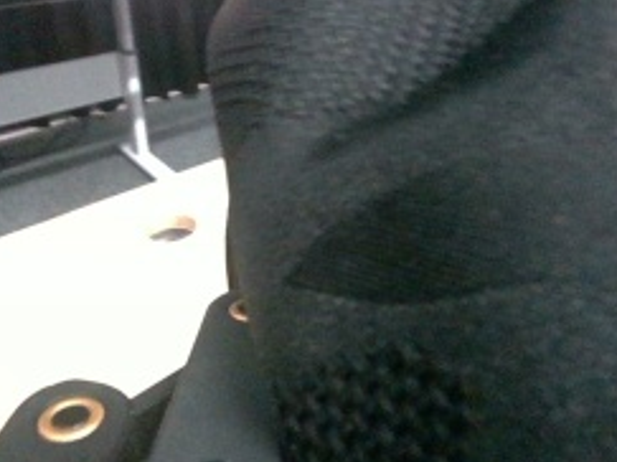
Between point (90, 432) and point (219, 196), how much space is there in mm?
495

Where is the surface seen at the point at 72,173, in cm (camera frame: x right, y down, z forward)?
(-81.8, -19.8, 184.4)

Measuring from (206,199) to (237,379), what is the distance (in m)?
0.487

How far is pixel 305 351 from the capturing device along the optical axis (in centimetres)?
6.4

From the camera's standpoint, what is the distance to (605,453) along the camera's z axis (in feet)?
0.169

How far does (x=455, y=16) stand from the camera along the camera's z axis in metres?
0.061

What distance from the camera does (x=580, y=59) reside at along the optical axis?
0.183 feet

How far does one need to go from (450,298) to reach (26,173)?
2045 millimetres

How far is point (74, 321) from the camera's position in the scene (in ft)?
1.306

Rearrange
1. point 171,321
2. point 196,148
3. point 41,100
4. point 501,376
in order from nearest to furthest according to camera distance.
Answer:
point 501,376 → point 171,321 → point 41,100 → point 196,148

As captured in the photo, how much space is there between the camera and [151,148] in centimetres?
200.7

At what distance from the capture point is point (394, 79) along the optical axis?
62mm

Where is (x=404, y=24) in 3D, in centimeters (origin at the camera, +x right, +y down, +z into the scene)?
(1.1, -2.3, 6.2)

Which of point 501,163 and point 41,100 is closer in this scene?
point 501,163

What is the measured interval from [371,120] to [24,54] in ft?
6.606

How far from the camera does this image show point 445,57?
0.061 meters

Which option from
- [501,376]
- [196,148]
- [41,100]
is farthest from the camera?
[196,148]

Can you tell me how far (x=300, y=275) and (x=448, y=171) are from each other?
20 millimetres

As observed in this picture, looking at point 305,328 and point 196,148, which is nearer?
point 305,328

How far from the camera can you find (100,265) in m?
0.454

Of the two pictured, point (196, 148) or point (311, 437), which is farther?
point (196, 148)

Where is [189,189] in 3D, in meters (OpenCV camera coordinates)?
(-0.124, -0.044, 0.564)
